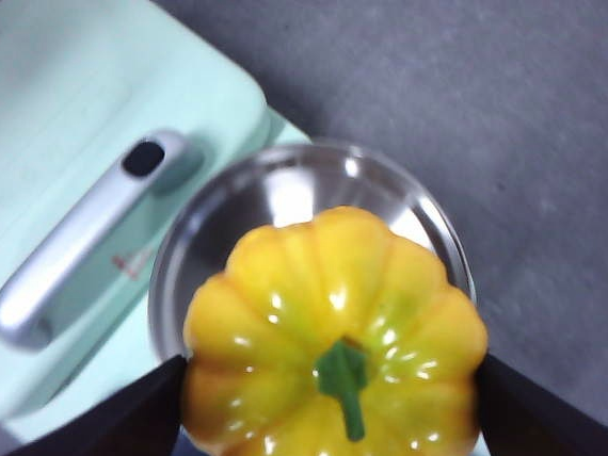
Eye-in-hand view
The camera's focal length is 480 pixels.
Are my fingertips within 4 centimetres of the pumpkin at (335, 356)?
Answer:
Yes
